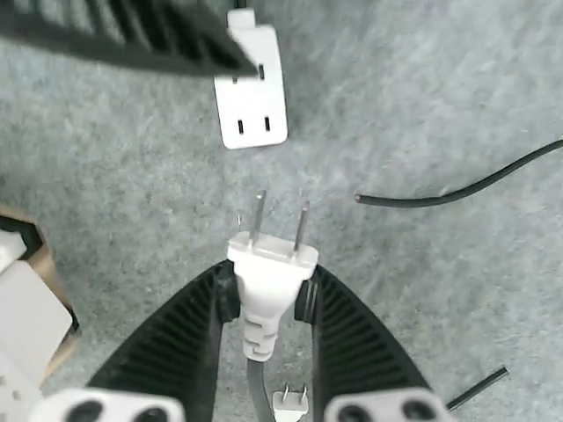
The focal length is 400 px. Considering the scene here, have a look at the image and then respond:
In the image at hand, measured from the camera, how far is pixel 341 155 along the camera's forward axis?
0.727 ft

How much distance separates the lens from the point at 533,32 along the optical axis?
214 mm

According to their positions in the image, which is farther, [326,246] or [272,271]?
[326,246]

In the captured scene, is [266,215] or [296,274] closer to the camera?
[296,274]

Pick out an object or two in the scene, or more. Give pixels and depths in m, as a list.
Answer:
- socket (252, 109): 0.194 m
- plug (264, 267): 0.120 m

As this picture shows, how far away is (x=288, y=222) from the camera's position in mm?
232

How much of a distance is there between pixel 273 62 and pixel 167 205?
0.093 metres

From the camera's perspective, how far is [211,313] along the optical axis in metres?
0.107

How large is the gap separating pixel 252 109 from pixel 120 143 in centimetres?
6.9

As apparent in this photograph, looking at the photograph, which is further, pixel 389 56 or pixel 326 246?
pixel 326 246

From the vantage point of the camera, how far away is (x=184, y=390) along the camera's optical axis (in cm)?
8.3

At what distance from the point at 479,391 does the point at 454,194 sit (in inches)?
7.02

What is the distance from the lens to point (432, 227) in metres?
0.249

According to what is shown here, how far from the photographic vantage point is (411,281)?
10.33 inches

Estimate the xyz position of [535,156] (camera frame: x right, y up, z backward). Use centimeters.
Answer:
(15.6, 3.1, -24.2)

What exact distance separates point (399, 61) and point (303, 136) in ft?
0.205

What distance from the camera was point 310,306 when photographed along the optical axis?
0.387ft

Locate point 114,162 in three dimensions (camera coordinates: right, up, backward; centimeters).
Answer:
(-8.3, 2.3, -20.4)
